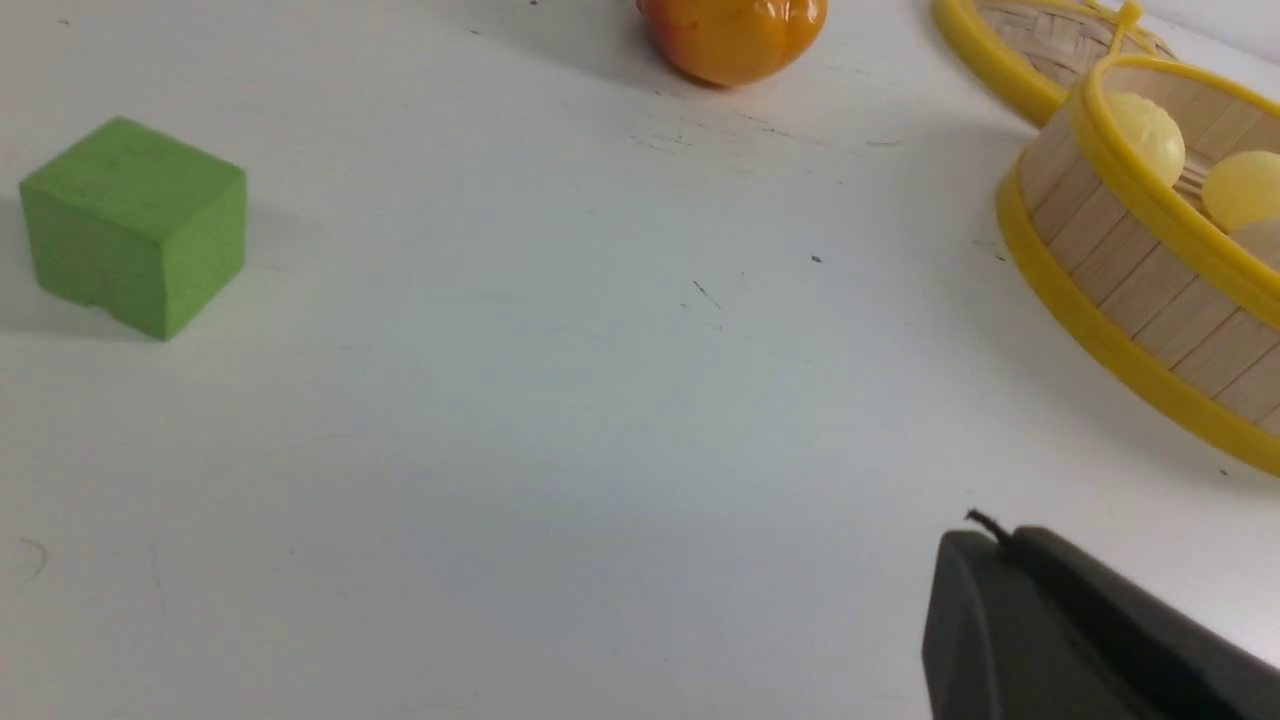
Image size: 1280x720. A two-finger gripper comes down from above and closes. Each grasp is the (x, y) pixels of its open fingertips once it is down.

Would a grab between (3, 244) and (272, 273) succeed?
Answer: Yes

